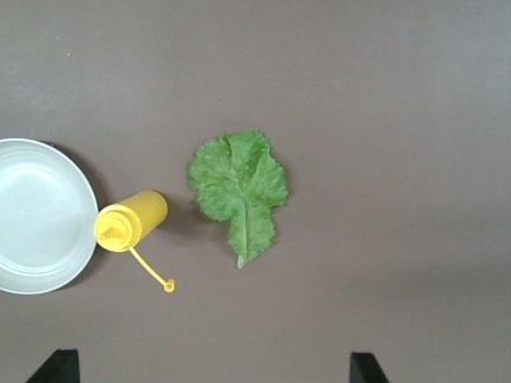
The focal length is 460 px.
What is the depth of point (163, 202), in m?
0.576
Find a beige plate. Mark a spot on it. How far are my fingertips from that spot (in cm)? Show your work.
Where the fingertips would meet: pixel (219, 363), depth ~ 16.4 cm
Beige plate: pixel (20, 216), depth ~ 59.4 cm
Ahead = object depth - fingertip depth = 59.4 - 16.4 = 43.0 cm
Right of the fingertips ~ -28.5 cm
Down from the fingertips ~ -3.2 cm
Straight-line distance = sqrt(ahead**2 + right**2 + down**2) = sqrt(43.0**2 + (-28.5)**2 + (-3.2)**2) = 51.7 cm
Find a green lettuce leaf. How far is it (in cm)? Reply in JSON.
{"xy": [240, 189], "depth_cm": 56.8}
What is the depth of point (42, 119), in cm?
58.2
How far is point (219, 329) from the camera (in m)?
0.614
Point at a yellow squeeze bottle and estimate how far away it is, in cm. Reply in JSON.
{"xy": [130, 223], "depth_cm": 44.7}
